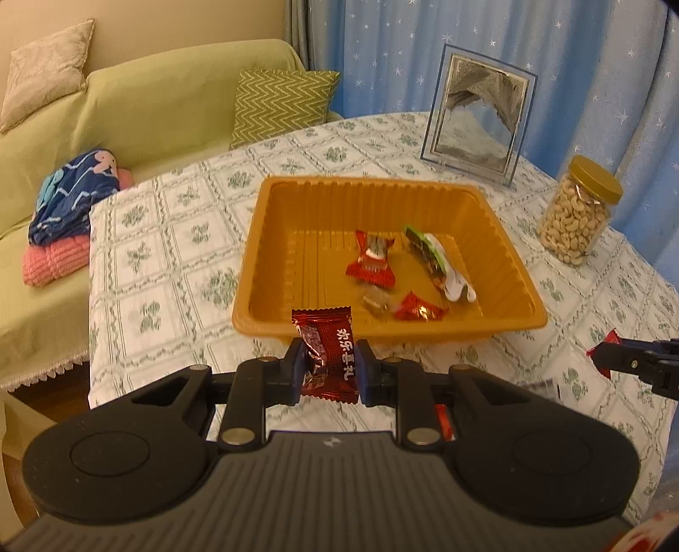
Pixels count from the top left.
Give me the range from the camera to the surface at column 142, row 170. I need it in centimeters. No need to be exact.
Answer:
I'd estimate 108 cm.
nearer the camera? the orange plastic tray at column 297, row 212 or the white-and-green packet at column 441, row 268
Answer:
The white-and-green packet is the nearer one.
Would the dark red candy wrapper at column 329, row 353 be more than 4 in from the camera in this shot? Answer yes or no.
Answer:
Yes.
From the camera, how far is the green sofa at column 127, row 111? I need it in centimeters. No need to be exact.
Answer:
I'd estimate 90 cm.
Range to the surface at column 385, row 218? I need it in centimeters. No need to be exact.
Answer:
Looks like 38 cm.
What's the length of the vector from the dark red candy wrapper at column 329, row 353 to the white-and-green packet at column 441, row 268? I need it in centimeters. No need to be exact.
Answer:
Looks like 22 cm.
